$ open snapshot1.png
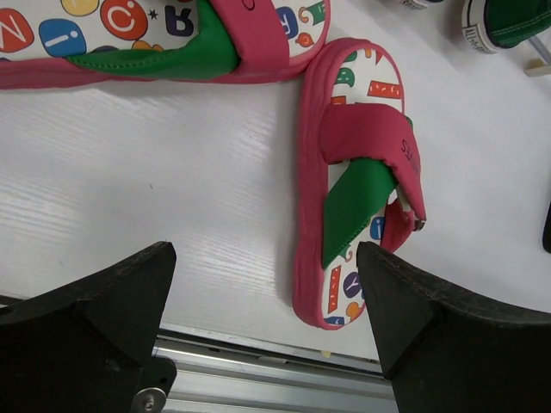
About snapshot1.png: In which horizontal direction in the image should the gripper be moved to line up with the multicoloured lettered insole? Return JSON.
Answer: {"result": "right"}
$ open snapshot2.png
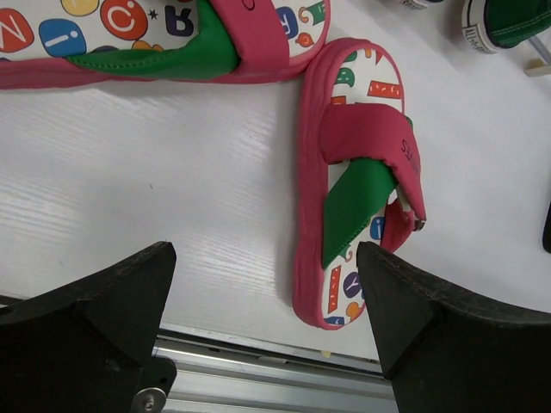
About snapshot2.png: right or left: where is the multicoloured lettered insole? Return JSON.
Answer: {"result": "right"}
